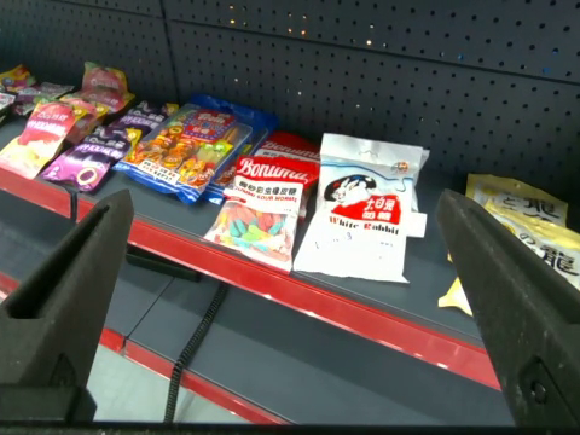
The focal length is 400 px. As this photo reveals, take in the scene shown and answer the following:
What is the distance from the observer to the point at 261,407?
794 mm

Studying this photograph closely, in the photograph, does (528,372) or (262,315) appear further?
(262,315)

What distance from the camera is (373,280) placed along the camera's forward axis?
50.1cm

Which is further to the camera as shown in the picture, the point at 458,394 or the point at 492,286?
the point at 458,394

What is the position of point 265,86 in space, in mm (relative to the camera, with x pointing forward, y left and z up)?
(692, 44, 229)

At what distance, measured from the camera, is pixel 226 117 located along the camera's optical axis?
692 millimetres

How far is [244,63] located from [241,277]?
37.5 cm

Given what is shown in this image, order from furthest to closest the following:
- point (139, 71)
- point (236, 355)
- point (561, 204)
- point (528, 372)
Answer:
point (236, 355), point (139, 71), point (561, 204), point (528, 372)

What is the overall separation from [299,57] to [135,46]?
0.334 meters

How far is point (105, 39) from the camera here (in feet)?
2.462

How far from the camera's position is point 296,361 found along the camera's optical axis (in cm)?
85.8

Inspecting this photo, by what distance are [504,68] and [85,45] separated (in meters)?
0.756

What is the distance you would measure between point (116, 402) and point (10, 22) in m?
0.878

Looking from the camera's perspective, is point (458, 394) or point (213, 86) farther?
point (458, 394)

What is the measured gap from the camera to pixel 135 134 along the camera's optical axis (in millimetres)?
678

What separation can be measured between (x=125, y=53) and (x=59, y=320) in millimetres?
816

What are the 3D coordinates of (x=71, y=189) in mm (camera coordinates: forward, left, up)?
(599, 345, 45)

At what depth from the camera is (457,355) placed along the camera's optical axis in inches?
18.29

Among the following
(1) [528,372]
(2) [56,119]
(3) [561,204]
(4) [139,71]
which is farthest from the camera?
(4) [139,71]

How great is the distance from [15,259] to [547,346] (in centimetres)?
121.8

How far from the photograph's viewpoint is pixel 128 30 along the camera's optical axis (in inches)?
28.19

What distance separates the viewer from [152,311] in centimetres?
92.3

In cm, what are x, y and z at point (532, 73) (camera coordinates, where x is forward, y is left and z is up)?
(53.4, -30.6, 18.4)
